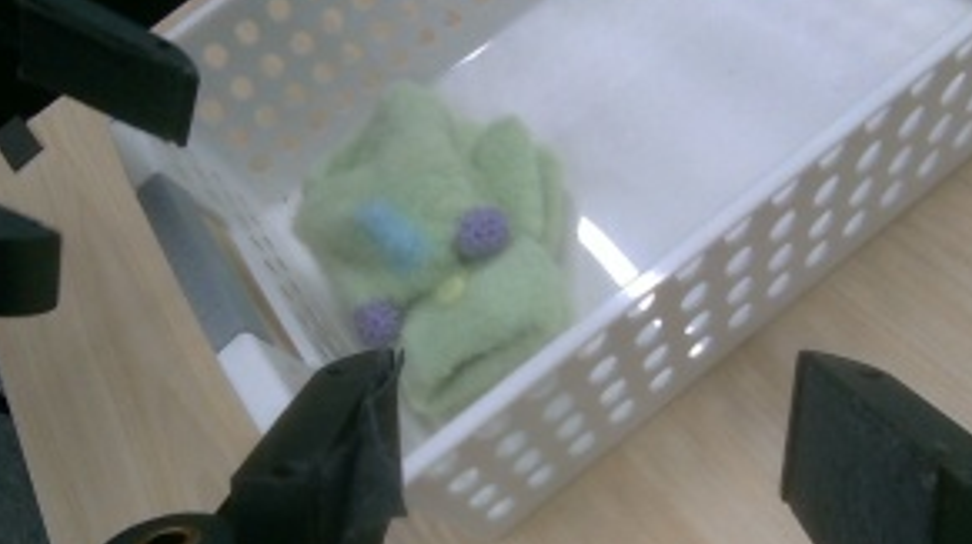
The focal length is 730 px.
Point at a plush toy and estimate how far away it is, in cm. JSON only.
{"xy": [432, 218], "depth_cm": 22.5}
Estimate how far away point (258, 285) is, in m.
0.237
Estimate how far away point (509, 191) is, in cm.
24.2
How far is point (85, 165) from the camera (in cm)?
38.2
